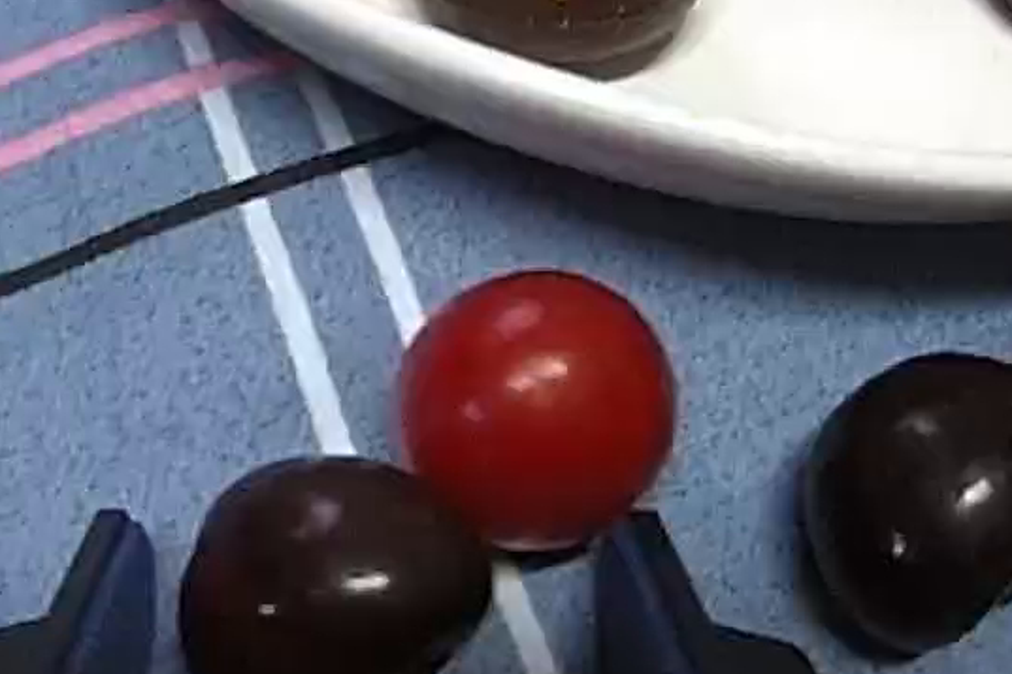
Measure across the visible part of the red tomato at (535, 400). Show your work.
True span ≈ 2.8 cm
Edges: (442, 307), (635, 500)
Span in the image = sqrt((635 - 442)^2 + (500 - 307)^2) = 273 px
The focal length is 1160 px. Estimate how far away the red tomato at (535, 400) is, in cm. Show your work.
Depth = focal length * true span / span in the image = 1160 * 2.8 / 273 = 11.9 cm
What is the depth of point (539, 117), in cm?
12.4
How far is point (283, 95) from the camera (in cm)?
15.7
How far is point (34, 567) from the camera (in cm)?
11.6
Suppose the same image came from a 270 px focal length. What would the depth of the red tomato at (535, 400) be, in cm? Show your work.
Depth = focal length * true span / span in the image = 270 * 2.8 / 273 = 2.8 cm
